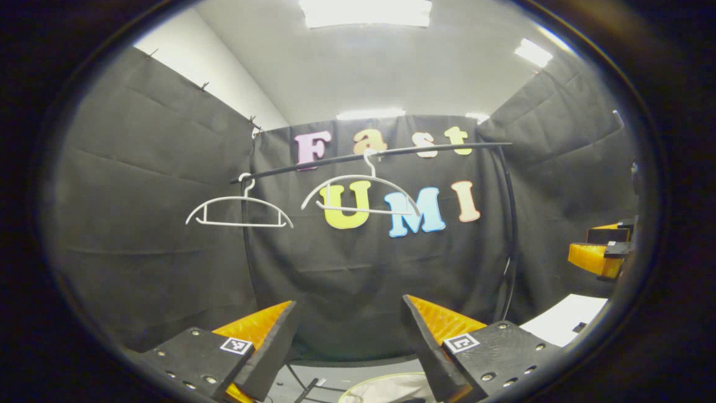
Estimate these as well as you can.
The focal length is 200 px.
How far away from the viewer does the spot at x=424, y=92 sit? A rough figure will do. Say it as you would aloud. two hundred thirty-eight centimetres
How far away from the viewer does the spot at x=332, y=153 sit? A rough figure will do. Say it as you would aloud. one hundred thirty-nine centimetres
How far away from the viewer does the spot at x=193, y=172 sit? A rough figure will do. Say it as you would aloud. seventy-nine centimetres
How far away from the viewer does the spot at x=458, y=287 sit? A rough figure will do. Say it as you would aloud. ninety-six centimetres
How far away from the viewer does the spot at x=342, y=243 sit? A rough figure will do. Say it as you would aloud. one hundred ten centimetres
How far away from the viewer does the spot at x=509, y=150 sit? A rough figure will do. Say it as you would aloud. one hundred eight centimetres
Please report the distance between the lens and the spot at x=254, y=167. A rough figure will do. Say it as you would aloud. one hundred thirty-seven centimetres
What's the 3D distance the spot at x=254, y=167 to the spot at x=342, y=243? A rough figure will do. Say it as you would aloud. ninety-six centimetres
